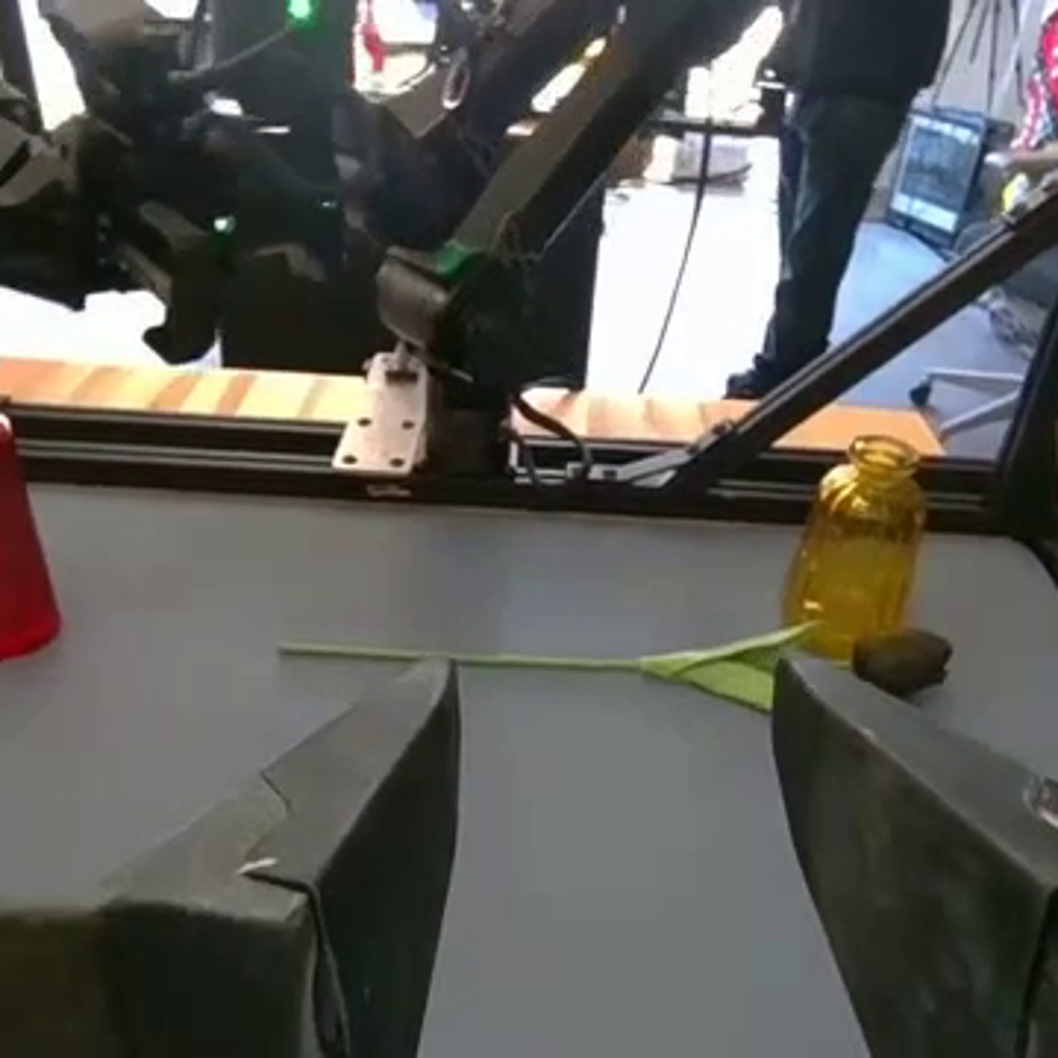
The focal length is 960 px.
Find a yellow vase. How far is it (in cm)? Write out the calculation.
Pixel: (856, 556)
Endpoints: (802, 536), (914, 560)
Span in pixels = √((914 - 802)² + (560 - 536)²) = 115 px
Physical span ≈ 5.6 cm
Distance from the camera = focal length × physical span / span in pixels = 960 × 5.6 / 115 = 46.7 cm
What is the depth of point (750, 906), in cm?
37.2
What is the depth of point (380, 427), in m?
0.643
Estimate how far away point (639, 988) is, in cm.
34.0
